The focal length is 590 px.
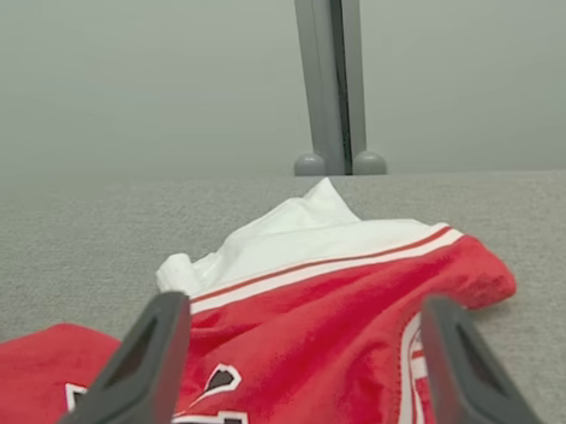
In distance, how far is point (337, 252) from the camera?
26.7 cm

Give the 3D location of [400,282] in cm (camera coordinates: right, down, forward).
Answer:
(4.6, 2.7, 22.6)

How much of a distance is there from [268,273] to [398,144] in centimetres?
44.8

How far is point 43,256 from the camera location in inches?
13.73

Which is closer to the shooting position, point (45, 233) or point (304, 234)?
point (304, 234)

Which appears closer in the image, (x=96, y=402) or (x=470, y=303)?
(x=96, y=402)

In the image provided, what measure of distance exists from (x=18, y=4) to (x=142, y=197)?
0.40 m

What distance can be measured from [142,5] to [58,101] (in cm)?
17.0

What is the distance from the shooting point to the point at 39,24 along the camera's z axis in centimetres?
69.3

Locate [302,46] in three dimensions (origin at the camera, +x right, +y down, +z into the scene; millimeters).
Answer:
(21, -173, 641)

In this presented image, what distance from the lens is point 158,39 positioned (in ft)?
2.20

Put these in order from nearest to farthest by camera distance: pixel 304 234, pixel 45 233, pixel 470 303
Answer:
pixel 470 303 < pixel 304 234 < pixel 45 233

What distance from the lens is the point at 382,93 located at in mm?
644

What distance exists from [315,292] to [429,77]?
45.0cm

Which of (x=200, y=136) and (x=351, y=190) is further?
(x=200, y=136)

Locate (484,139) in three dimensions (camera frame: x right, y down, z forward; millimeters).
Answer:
(220, -79, 644)

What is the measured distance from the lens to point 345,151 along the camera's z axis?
2.329 ft

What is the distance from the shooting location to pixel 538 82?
601 mm

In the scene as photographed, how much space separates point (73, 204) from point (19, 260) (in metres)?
0.07

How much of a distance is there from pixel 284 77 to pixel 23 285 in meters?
0.41

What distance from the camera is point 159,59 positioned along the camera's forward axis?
68.2cm

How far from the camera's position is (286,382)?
18.6cm

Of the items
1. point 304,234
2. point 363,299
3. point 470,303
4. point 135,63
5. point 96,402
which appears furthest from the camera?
point 135,63
